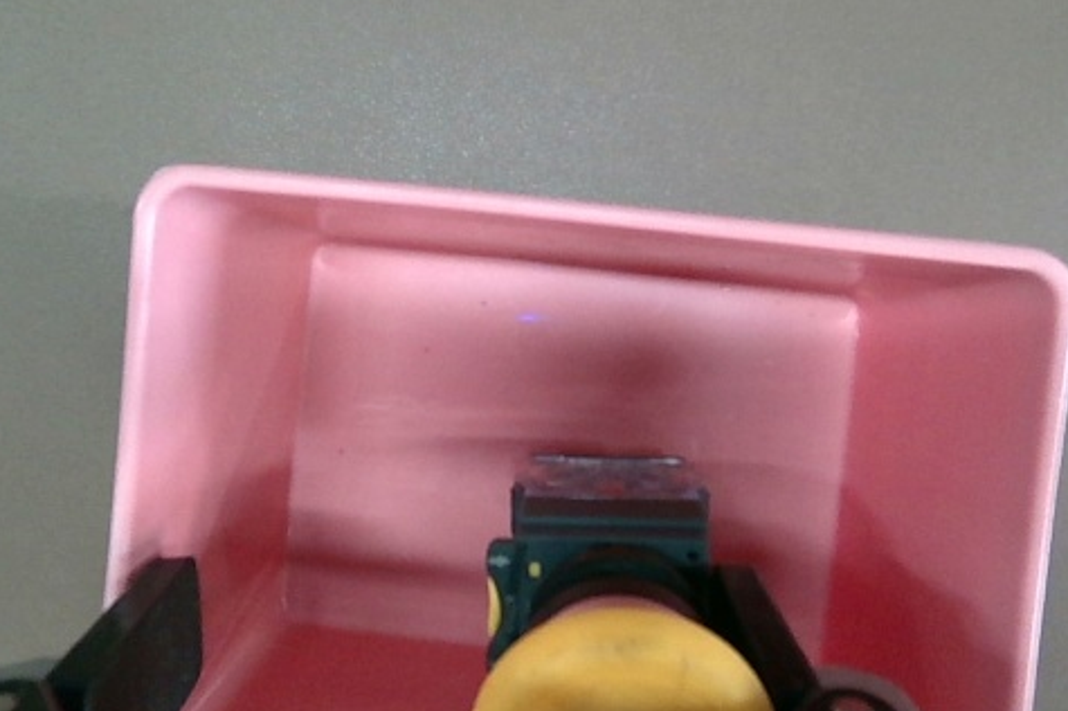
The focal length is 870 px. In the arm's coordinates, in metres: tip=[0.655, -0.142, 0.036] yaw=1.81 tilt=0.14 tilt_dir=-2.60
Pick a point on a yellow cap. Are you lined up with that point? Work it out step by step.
Yellow cap: at (617, 705)
Where the gripper would land: (479, 529)
Gap right in the picture ≈ 0.025 m
Gap up in the picture ≈ 0.002 m
Picture right, in the arm's axes = (cos(yaw), sin(yaw)) = (cos(1.81), sin(1.81)) = (-0.237, 0.972)
Picture up, in the arm's axes = (-sin(yaw), cos(yaw)) = (-0.972, -0.237)
Move = gap right × picture right + gap up × picture up = 0.025 × (-0.237, 0.972) + 0.002 × (-0.972, -0.237) = (-0.008, 0.024) m
Target = tip + move = (0.655, -0.142) + (-0.008, 0.024) = (0.647, -0.118) m
Distance to move = √((-0.008)² + 0.024²) = 0.025 m
Lined up (within 0.02 m)? 0.025 ≥ 0.02, so no
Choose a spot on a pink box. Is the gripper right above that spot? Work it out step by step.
Pink box: at (351, 354)
Where the gripper would land: (479, 529)
Gap right in the picture ≈ -0.029 m
Gap up in the picture ≈ 0.041 m
Picture right, in the arm's axes = (cos(yaw), sin(yaw)) = (cos(1.81), sin(1.81)) = (-0.237, 0.972)
Picture up, in the arm's axes = (-sin(yaw), cos(yaw)) = (-0.972, -0.237)
Move = gap right × picture right + gap up × picture up = -0.029 × (-0.237, 0.972) + 0.041 × (-0.972, -0.237) = (-0.033, -0.038) m
Target = tip + move = (0.655, -0.142) + (-0.033, -0.038) = (0.622, -0.180) m
Distance to move = √((-0.033)² + (-0.038)²) = 0.050 m
Lined up (within 0.02 m)? 0.050 ≥ 0.02, so no
